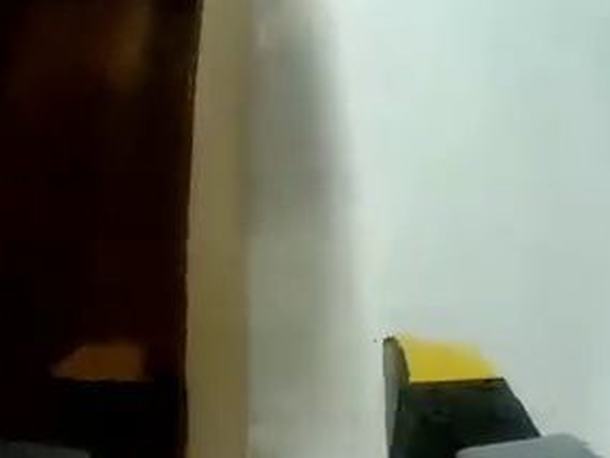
How far away from the viewer does the spot at x=67, y=142 sit in centimeters? About 17.0 cm
Estimate the distance that separates the spot at x=73, y=52 and the spot at x=300, y=110. In centimeters, please. About 11.1 cm
Camera distance of the spot at x=159, y=144 in centimeters? About 17.0 cm
Distance of the spot at x=300, y=110 from the lens in centimeters? About 17.9 cm
